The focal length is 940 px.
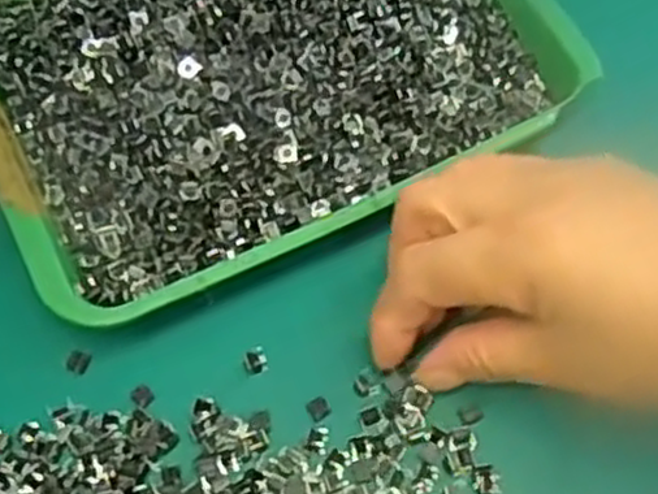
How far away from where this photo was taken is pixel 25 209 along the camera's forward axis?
31.8cm

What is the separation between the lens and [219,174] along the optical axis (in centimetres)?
33.2

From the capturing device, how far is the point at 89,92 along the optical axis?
34.1 cm

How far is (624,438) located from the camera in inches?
11.59

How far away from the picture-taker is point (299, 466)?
0.295 meters

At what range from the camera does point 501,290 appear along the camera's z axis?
262 millimetres

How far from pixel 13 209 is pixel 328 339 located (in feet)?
0.375

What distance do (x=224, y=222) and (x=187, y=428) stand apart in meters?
0.071

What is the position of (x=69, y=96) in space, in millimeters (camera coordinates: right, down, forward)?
(-94, -54, 343)

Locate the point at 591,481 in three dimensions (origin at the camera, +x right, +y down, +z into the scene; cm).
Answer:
(8.2, 7.3, 29.0)

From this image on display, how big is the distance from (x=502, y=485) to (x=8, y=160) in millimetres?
197

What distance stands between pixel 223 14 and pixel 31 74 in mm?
74

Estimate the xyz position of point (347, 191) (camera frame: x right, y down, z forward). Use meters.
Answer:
(0.007, -0.019, 0.331)

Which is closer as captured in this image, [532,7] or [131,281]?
[131,281]

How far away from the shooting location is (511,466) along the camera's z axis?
29.4 cm

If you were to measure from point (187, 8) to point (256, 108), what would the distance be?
51 mm

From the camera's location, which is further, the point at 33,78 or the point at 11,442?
the point at 33,78

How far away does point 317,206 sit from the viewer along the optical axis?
328mm

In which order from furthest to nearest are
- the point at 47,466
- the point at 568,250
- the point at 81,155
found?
the point at 81,155, the point at 47,466, the point at 568,250

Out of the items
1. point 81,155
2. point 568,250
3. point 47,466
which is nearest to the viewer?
point 568,250

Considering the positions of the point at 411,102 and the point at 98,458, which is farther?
the point at 411,102

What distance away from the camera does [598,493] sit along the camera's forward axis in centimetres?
28.9

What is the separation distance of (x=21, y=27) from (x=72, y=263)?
101 mm
